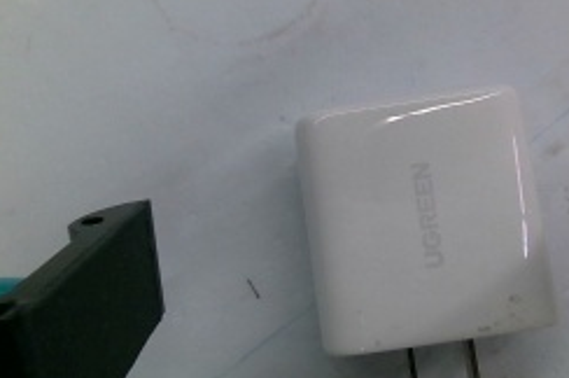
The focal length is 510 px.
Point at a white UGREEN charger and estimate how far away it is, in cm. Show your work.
Location: (432, 269)
Edge pixels: (313, 271), (541, 239)
Span in the image = √((541 − 313)² + (271 − 239)²) = 230 px
Actual span ≈ 4.5 cm
Distance from the camera = focal length × actual span ÷ span in the image = 510 × 4.5 ÷ 230 = 10.0 cm
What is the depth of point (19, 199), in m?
0.129
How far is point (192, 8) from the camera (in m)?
0.134
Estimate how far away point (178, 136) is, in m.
0.130
